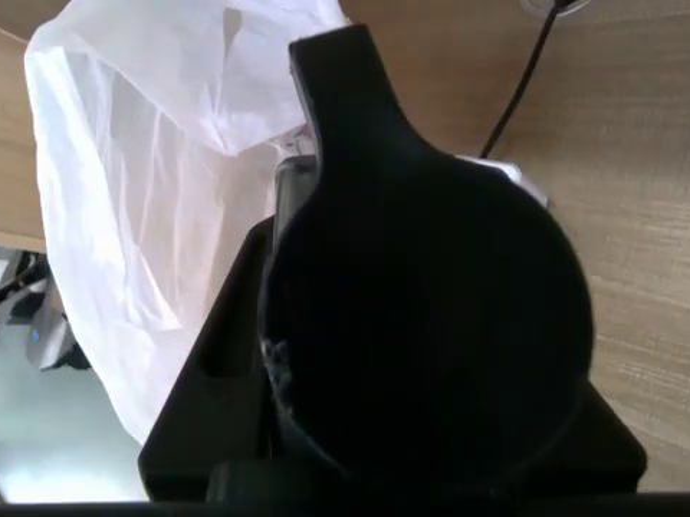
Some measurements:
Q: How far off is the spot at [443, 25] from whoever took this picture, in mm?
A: 385mm.
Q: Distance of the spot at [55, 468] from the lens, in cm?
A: 197.3cm.
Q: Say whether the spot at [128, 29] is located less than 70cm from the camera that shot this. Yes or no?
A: Yes.
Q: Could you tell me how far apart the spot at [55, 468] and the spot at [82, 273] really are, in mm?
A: 2205mm.
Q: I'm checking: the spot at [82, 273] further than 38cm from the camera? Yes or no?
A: No.
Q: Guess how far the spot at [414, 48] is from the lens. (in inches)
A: 15.6in.
